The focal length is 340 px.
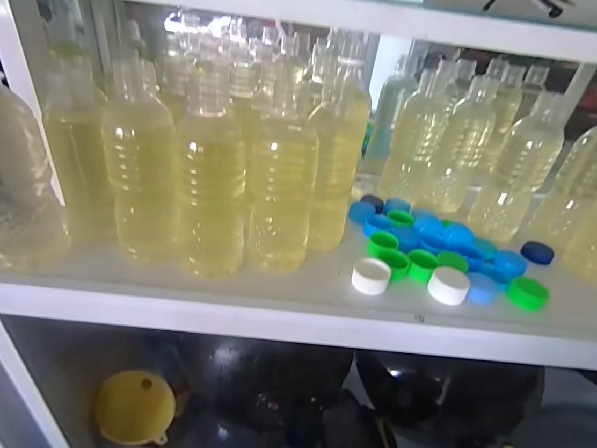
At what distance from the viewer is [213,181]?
0.28 m

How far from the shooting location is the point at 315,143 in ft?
0.95

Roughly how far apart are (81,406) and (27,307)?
1.199ft

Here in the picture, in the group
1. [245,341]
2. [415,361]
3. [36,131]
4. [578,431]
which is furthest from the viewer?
[578,431]

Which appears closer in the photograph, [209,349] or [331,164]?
[331,164]

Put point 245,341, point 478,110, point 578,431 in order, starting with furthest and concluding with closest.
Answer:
point 578,431
point 245,341
point 478,110

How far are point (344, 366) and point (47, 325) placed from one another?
0.44m

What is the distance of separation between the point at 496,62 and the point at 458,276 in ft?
1.51

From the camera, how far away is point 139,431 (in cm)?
56.1

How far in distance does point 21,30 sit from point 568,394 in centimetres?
119.0

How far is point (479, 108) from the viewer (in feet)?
1.34

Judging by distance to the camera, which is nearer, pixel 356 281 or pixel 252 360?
pixel 356 281

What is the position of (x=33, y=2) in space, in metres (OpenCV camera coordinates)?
(-0.229, -0.191, 0.296)

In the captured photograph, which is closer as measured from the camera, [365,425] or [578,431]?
[365,425]

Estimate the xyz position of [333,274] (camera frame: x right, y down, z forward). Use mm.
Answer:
(36, 51, 345)

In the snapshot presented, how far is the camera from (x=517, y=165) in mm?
385

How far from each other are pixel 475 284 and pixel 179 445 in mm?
732

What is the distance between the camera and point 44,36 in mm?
312

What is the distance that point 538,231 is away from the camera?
438 mm

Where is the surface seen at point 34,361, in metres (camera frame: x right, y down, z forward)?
(-0.368, 0.191, 0.476)

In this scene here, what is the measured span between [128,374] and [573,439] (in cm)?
100.8

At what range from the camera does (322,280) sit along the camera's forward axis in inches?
13.73

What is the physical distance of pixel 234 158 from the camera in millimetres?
273
